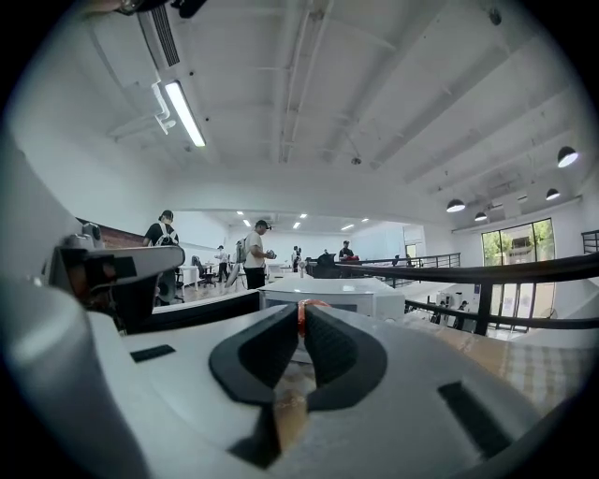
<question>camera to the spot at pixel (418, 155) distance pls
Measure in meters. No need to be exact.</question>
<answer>Looks like 2.8 metres.</answer>
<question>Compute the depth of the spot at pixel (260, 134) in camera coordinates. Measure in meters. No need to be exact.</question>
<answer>Looks like 2.5 metres.</answer>
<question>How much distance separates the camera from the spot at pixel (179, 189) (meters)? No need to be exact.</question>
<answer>That's 2.8 metres.</answer>
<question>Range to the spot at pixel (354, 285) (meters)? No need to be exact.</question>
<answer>About 0.5 metres from the camera.</answer>
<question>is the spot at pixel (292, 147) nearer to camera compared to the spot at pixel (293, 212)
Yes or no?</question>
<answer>yes</answer>
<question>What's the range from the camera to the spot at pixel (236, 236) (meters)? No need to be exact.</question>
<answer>Roughly 5.9 metres.</answer>
